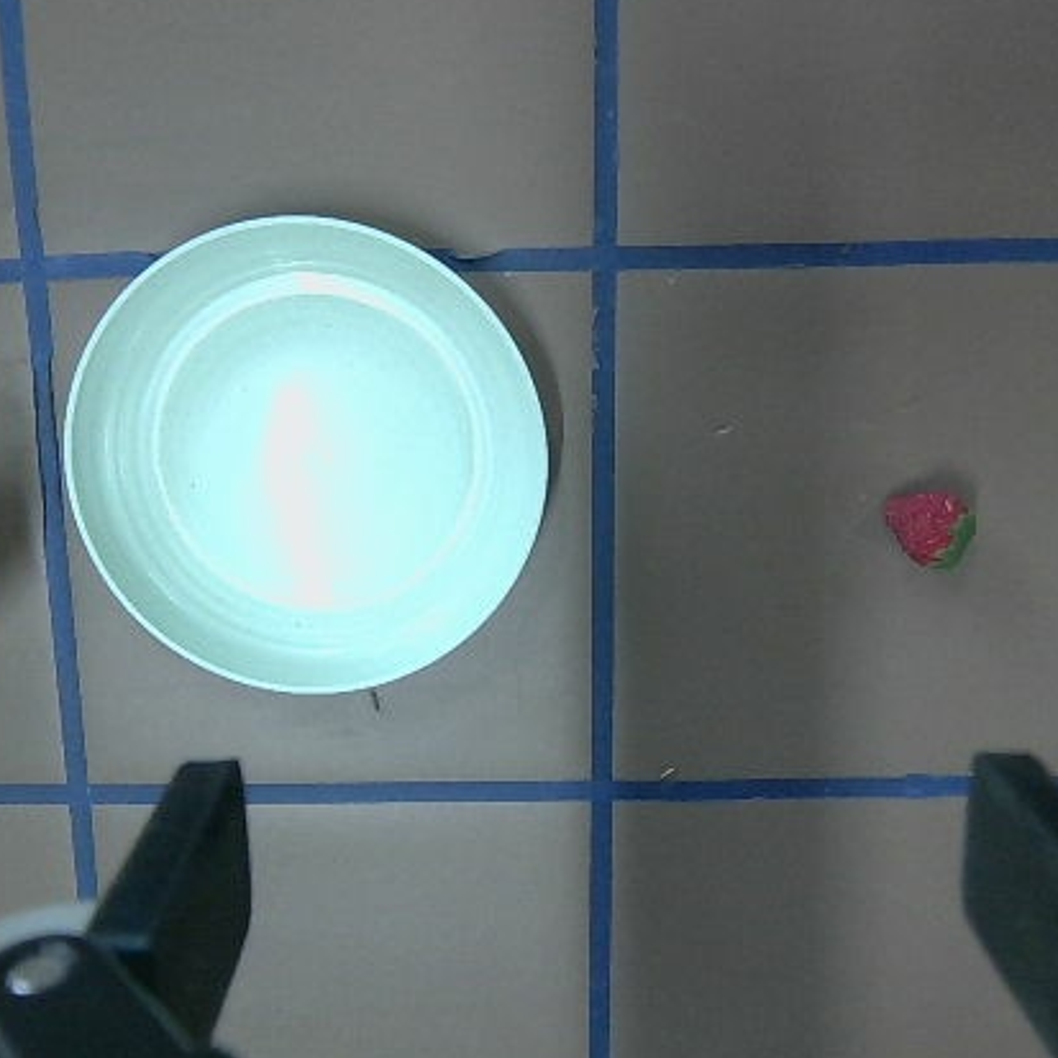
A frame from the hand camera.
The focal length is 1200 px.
Q: Is it false that the strawberry seen at (933, 521) is bigger than the plate seen at (306, 444) in real life?
A: yes
Q: Suppose a drawer is sized exactly for the strawberry seen at (933, 521). Could the plate seen at (306, 444) go in it?
A: no
Q: Would the right arm have the shorter reach to the plate seen at (306, 444), if arms stood at the photo's left and right edges?
A: no
